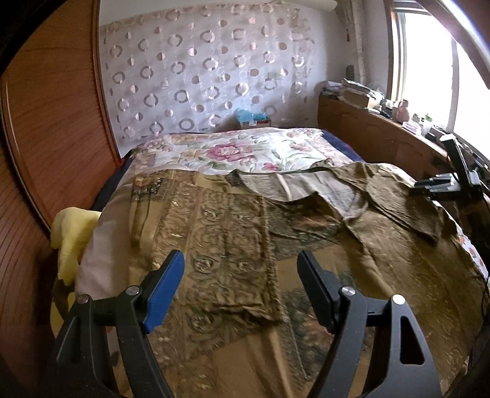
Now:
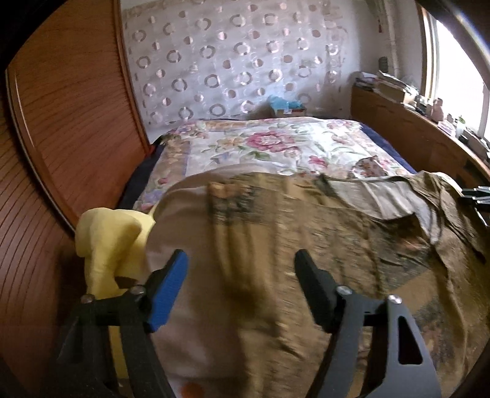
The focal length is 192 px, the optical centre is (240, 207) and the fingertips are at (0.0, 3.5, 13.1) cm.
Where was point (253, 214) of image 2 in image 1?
[156, 195]
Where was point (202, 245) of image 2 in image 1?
[123, 217]
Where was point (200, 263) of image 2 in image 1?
[119, 227]
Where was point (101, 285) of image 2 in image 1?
[66, 264]
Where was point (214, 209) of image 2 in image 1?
[133, 193]
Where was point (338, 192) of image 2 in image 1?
[247, 183]
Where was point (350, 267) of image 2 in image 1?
[234, 237]
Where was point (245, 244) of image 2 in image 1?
[145, 213]
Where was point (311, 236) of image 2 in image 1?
[203, 212]
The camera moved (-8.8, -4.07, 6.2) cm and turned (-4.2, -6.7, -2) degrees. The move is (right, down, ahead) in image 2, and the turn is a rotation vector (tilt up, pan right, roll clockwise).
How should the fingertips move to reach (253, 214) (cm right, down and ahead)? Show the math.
In image 1: (156, 195)
Lens distortion: too large to triangulate
Depth ≈ 16.8 cm
Right of the camera = (x - centre x) * depth / focal length = (253 - 240) * 16.8 / 192 = 1.1 cm
Down from the camera = (y - centre y) * depth / focal length = (214 - 207) * 16.8 / 192 = 0.6 cm
From the fingertips = (right, down, depth) - fingertips = (1.1, 0.6, 16.8) - (0.0, 3.5, 13.1) = (1.1, -2.9, 3.7) cm
Would closing now pinch that exact spot? no
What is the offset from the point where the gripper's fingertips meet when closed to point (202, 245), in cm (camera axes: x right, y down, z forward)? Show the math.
In image 1: (123, 217)
Lens distortion: too large to triangulate
Depth ≈ 16.2 cm
Right of the camera = (x - centre x) * depth / focal length = (202 - 240) * 16.2 / 192 = -3.2 cm
Down from the camera = (y - centre y) * depth / focal length = (245 - 207) * 16.2 / 192 = 3.2 cm
From the fingertips = (right, down, depth) - fingertips = (-3.2, 3.2, 16.2) - (0.0, 3.5, 13.1) = (-3.2, -0.3, 3.1) cm
Would closing now pinch that exact spot? no
